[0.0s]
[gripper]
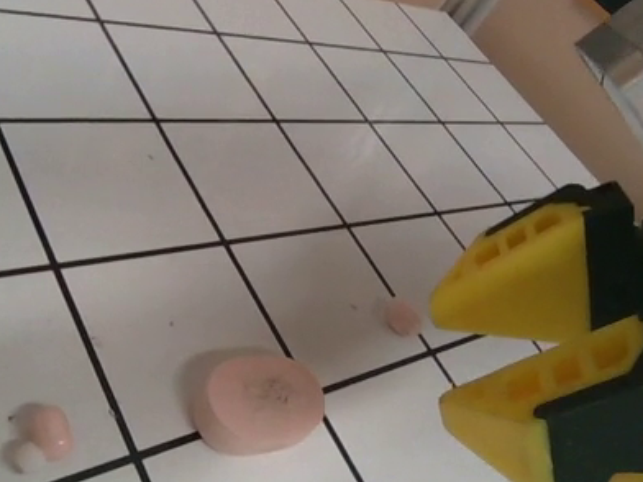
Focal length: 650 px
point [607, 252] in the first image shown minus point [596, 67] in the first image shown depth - 2.2 inches
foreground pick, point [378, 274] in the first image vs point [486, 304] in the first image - point [486, 304] in the first image
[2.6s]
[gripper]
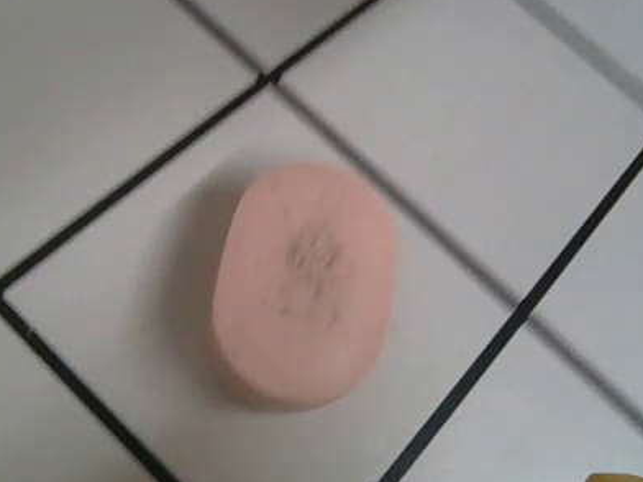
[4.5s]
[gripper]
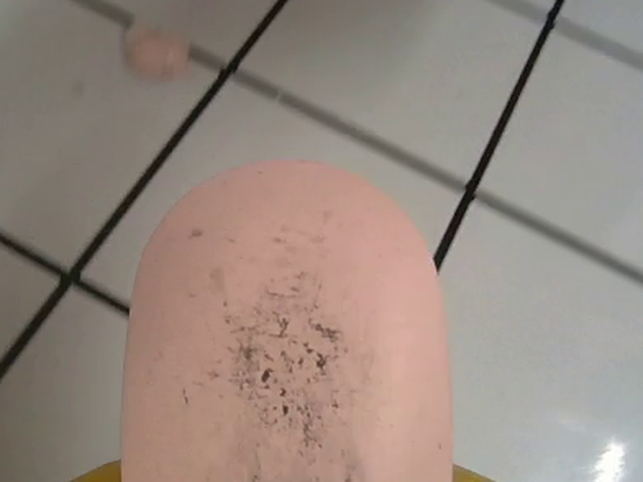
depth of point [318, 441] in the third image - 2.8 inches
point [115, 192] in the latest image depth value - 8.4 inches
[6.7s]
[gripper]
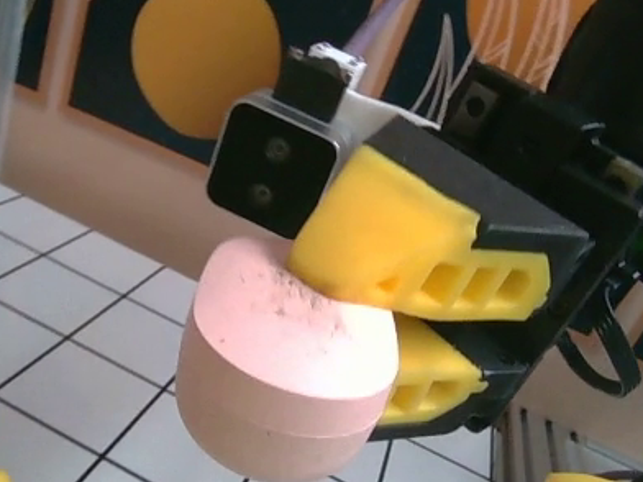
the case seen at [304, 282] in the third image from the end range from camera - 5.8 inches
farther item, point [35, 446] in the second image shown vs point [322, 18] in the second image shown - point [322, 18] in the second image shown
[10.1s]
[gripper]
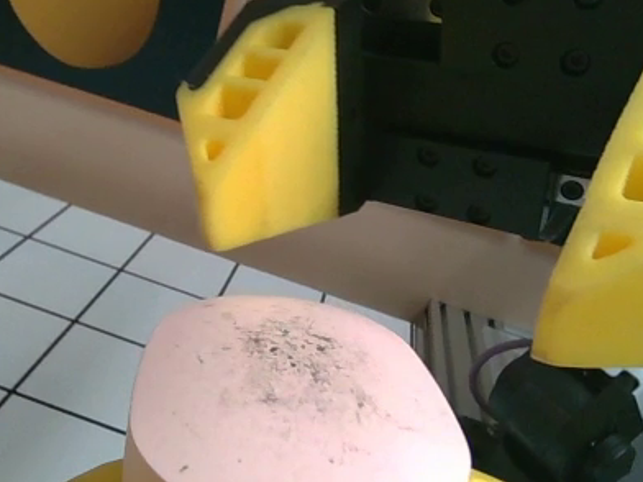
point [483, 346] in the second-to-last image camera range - 7.2 inches
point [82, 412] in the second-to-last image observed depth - 19.2 inches
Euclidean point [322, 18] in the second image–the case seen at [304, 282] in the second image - 4.0 inches
